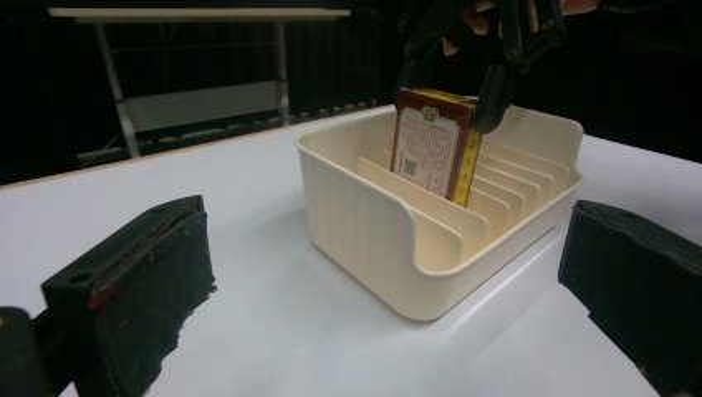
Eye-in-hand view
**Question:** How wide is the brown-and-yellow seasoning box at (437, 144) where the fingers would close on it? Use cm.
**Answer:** Close to 6.3 centimeters.

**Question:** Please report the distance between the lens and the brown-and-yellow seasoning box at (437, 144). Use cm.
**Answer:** Around 24.6 centimeters.

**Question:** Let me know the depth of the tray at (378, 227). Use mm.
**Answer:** Roughly 211 millimeters from the viewpoint.

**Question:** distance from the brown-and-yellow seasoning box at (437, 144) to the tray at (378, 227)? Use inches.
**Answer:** Estimated: 3.1 inches.

